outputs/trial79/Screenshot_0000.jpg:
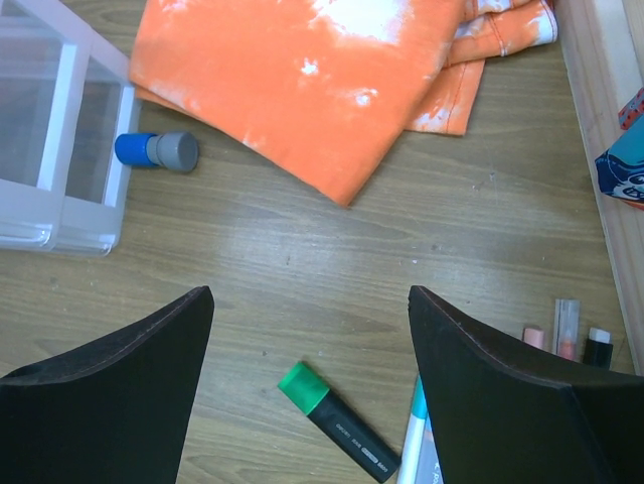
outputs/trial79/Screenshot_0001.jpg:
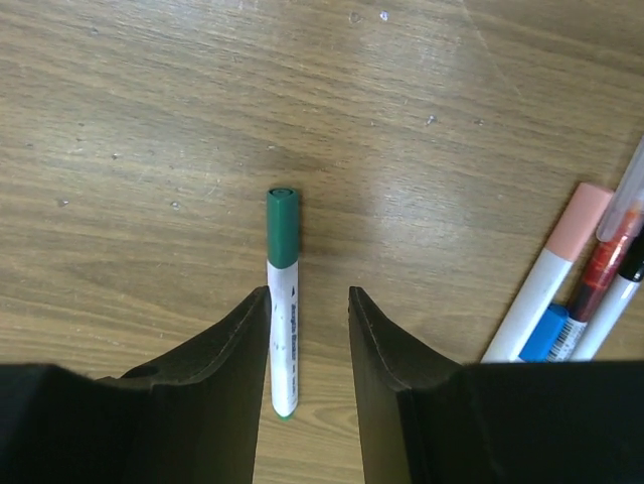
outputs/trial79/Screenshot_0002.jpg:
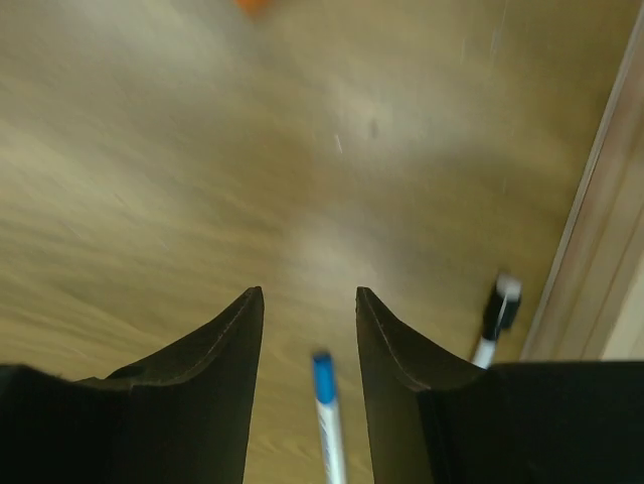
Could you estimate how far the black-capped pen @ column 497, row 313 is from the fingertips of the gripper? Around 13.5 cm, I'd say.
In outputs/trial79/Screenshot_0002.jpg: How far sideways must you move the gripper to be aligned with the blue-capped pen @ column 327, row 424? 0.8 cm right.
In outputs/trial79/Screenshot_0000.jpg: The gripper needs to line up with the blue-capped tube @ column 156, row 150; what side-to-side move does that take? Roughly 13.0 cm left.
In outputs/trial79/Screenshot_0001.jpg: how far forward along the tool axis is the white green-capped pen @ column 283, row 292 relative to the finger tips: About 1.1 cm.
